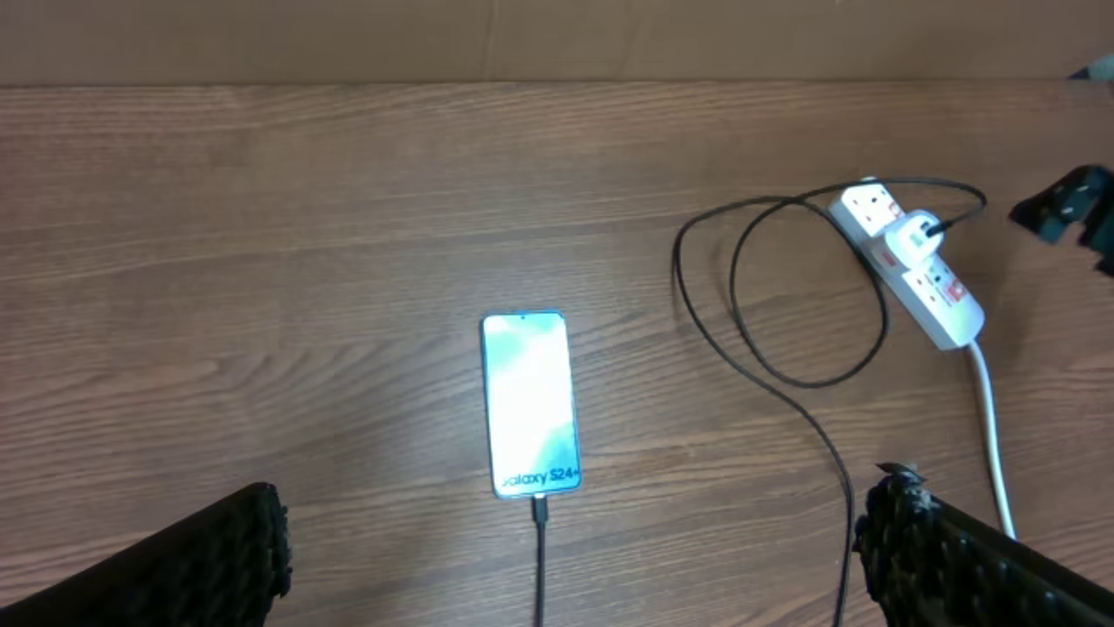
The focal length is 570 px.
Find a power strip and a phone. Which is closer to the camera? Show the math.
Power strip: pixel (883, 229), depth ≈ 59.5 cm
Phone: pixel (528, 368), depth ≈ 50.3 cm
Depths: 50.3 < 59.5
Answer: phone
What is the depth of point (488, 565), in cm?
46.3
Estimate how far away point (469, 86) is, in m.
0.569
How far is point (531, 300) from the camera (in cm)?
52.7
